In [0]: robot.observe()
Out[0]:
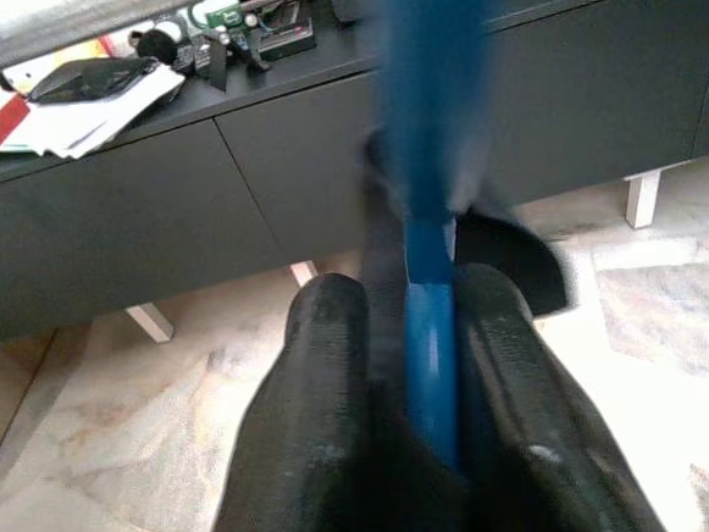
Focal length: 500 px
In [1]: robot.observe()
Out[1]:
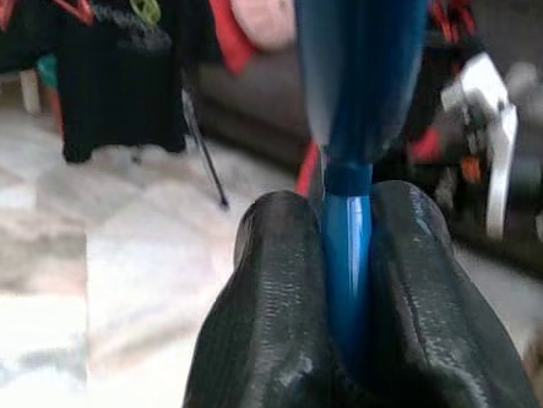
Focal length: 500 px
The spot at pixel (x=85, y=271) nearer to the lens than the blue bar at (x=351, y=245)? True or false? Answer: false
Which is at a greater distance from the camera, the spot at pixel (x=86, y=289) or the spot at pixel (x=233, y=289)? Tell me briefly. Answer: The spot at pixel (x=86, y=289) is deeper.
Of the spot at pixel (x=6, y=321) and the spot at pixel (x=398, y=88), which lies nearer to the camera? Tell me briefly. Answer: Should be the spot at pixel (x=398, y=88).
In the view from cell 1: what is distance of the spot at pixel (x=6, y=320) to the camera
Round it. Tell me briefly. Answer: I'd say 44 inches.
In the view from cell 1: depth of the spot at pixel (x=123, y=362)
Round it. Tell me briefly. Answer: Roughly 42 inches.
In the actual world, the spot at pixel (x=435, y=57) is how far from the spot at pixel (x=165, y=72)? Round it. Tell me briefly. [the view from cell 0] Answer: My estimate is 32 inches.
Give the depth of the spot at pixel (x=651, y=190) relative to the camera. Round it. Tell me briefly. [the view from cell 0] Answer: Approximately 38 inches.
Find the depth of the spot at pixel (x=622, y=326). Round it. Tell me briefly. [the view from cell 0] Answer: Depth: 35 inches.
